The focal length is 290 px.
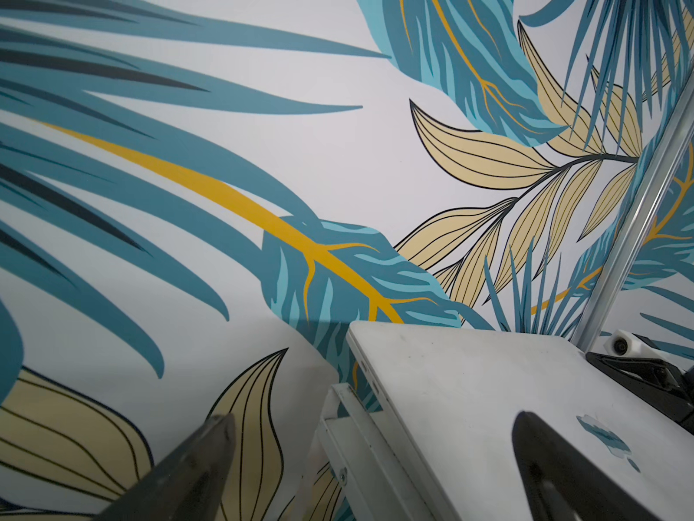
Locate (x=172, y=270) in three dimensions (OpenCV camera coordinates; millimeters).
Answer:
(-120, 7, 213)

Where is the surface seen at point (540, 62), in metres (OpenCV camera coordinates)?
(0.227, -0.217, 0.323)

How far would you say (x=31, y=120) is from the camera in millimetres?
163

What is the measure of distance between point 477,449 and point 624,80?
56.2 cm

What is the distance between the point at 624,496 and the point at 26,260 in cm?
26.9

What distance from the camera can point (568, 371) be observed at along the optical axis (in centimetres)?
25.9

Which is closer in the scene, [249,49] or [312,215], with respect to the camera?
[249,49]

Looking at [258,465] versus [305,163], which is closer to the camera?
[305,163]

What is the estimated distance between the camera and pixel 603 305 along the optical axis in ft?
1.79

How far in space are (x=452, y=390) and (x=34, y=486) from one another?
0.28 meters

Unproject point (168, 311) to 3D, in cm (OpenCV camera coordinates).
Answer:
(-12.6, 3.4, 21.9)

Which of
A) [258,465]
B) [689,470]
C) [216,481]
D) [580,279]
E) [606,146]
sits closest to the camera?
[216,481]

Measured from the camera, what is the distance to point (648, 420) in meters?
0.23

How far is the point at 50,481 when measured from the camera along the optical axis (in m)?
0.22

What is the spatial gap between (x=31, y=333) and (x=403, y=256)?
0.911ft

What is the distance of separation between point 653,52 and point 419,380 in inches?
24.61

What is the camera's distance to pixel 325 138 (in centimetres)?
23.5

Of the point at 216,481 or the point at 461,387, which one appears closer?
the point at 216,481

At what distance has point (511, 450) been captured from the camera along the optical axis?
0.15 metres

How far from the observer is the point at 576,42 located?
339mm

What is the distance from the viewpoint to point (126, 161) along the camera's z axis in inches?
7.27

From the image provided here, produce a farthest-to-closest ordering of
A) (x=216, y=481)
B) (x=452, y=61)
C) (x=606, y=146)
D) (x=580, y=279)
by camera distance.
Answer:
(x=580, y=279) → (x=606, y=146) → (x=452, y=61) → (x=216, y=481)

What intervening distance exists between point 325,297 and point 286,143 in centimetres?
13.0
